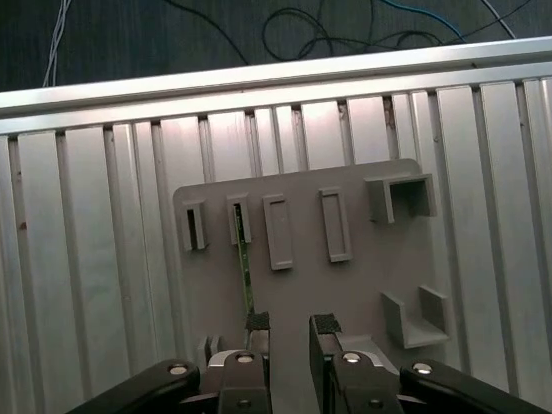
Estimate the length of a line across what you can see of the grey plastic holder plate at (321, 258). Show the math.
True size ≈ 20.5 cm
Edges: (188, 307), (433, 276)
Apparent size = √((433 - 188)² + (307 - 276)²) = 247 px
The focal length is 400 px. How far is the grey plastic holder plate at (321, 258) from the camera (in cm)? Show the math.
Depth = focal length × true size / apparent size = 400 × 20.5 / 247 = 33.2 cm
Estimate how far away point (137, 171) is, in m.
0.332
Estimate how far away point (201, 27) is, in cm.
117.2
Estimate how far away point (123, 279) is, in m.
0.328
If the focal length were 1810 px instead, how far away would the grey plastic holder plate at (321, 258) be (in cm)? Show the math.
Depth = focal length × true size / apparent size = 1810 × 20.5 / 247 = 150.2 cm
